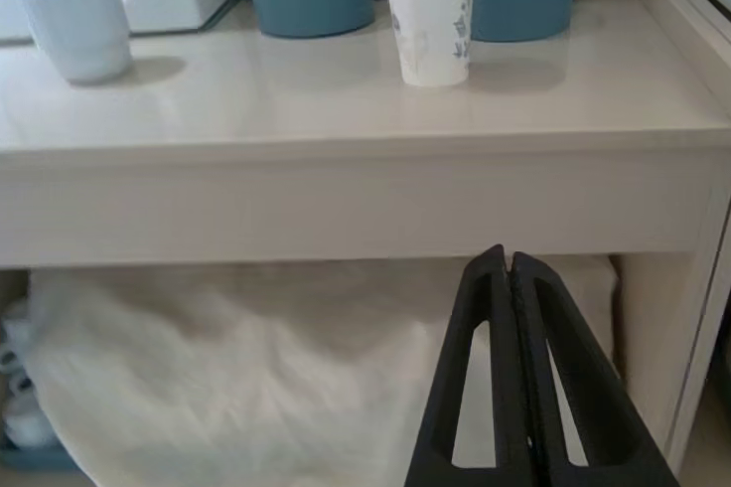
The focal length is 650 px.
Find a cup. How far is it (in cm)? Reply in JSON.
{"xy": [74, 9], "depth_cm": 50.3}
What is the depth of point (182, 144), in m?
0.442
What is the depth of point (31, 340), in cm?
78.0
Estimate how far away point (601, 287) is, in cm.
74.6
